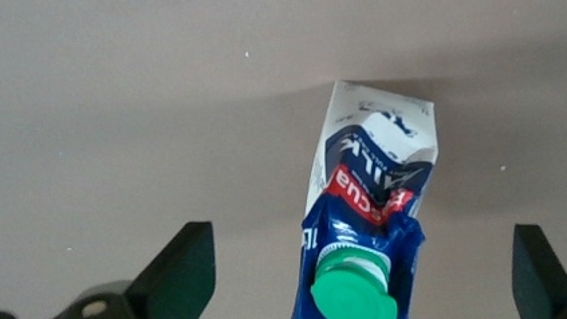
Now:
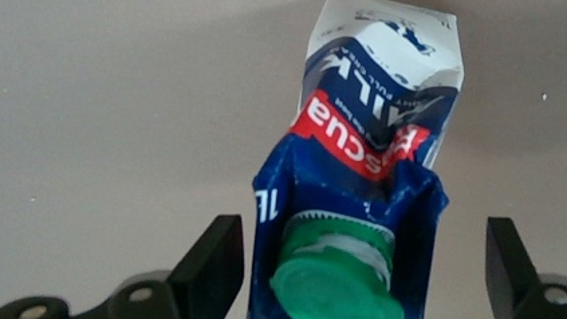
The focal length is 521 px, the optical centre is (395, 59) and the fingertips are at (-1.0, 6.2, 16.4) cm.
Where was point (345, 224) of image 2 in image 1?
[360, 252]
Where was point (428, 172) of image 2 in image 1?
[412, 219]
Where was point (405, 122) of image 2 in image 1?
[396, 186]
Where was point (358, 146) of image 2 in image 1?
[366, 202]
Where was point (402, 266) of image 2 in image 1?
[394, 281]
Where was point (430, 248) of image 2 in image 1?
[413, 270]
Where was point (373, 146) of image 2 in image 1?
[375, 203]
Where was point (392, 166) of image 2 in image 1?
[388, 216]
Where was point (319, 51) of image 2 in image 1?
[336, 134]
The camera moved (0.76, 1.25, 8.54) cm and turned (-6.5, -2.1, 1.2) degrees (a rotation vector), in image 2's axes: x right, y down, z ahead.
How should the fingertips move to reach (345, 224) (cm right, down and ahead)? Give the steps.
Match in image 1: (360, 252)
Lens distortion: small
Without the rotation = (360, 252) rotated by (6.5, 2.1, -1.2) degrees = (383, 187)
Parallax in x = 383 − 345 = 38 px
Pixels from centre = 383 − 395 = -12 px
Depth = (focal length × move right − pixels from centre × move ahead) ÷ parallax = (521 × 0.76 − (-12) × 8.54) ÷ 38 = (395.96 − (-102.48)) ÷ 38 = 498.44 ÷ 38 = 13.1 cm
Right of the camera = (x − centre x) × depth ÷ focal length = (345 − 395) × 13.1 ÷ 521 = -1.3 cm
Down from the camera = (y − centre y) × depth ÷ focal length = (224 − 59) × 13.1 ÷ 521 = 4.1 cm
Offset = (right, down, depth) − fingertips = (-1.3, 4.1, 13.1) − (-1.0, 6.2, 16.4) = (-0.3, -2.1, -3.3) cm
Is that point where the fingertips would close? no
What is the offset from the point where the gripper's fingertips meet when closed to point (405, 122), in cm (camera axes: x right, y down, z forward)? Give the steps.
Match in image 1: (396, 186)
Lens distortion: small
Without the rotation = (396, 186) rotated by (6.5, 2.1, -1.2) degrees = (417, 125)
Parallax in x = 417 − 405 = 12 px
Pixels from centre = 417 − 395 = 22 px
Depth = (focal length × move right − pixels from centre × move ahead) ÷ parallax = (521 × 0.76 − 22 × 8.54) ÷ 12 = (395.96 − 187.88) ÷ 12 = 208.08 ÷ 12 = 17.3 cm
Right of the camera = (x − centre x) × depth ÷ focal length = (405 − 395) × 17.3 ÷ 521 = 0.3 cm
Down from the camera = (y − centre y) × depth ÷ focal length = (122 − 59) × 17.3 ÷ 521 = 2.1 cm
Offset = (right, down, depth) − fingertips = (0.3, 2.1, 17.3) − (-1.0, 6.2, 16.4) = (1.3, -4.1, 0.9) cm
Is that point where the fingertips would close? no
